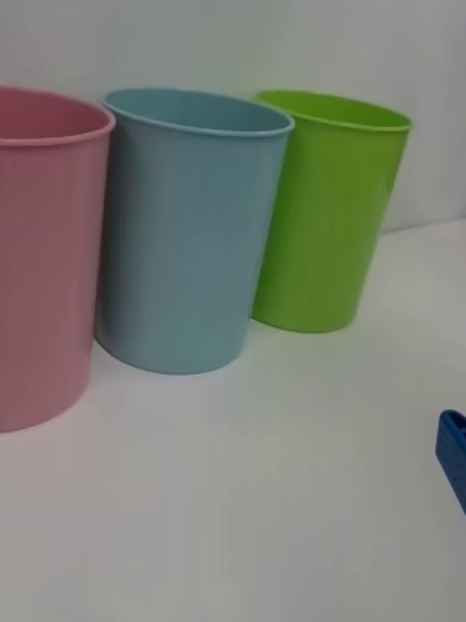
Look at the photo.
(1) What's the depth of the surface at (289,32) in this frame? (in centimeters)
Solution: It's about 64 centimetres away.
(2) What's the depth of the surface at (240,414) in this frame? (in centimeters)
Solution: It's about 51 centimetres away.
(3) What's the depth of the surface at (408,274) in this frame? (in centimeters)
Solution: It's about 81 centimetres away.
